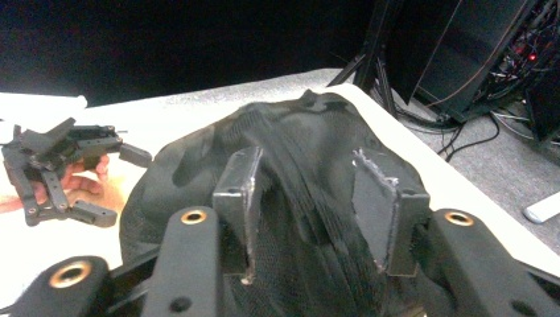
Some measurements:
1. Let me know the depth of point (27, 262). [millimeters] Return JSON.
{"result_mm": 322}
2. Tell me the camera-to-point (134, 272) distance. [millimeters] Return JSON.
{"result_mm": 66}
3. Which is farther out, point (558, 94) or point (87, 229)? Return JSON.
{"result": "point (558, 94)"}
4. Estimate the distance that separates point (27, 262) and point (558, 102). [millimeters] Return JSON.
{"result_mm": 1947}
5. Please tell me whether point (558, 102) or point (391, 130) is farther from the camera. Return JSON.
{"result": "point (558, 102)"}
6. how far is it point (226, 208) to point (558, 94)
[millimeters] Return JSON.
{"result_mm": 1906}
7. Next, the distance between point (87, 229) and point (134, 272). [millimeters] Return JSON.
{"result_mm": 365}
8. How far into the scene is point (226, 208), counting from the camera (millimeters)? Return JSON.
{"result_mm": 75}
